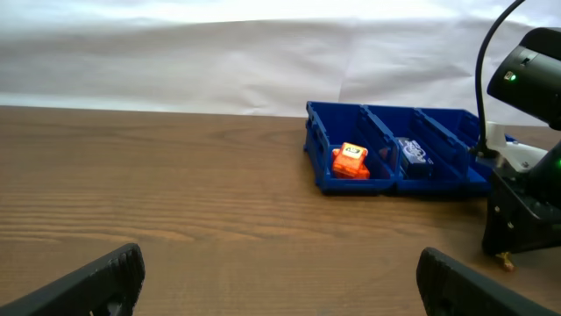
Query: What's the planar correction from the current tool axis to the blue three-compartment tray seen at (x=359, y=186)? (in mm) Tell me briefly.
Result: You'd move 98 millimeters right and 131 millimeters down.
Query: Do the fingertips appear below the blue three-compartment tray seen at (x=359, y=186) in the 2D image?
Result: Yes.
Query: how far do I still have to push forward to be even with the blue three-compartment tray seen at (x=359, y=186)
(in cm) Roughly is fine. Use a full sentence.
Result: In the pointing direction, the distance still to close between the jaws and the blue three-compartment tray seen at (x=359, y=186) is 26 centimeters.
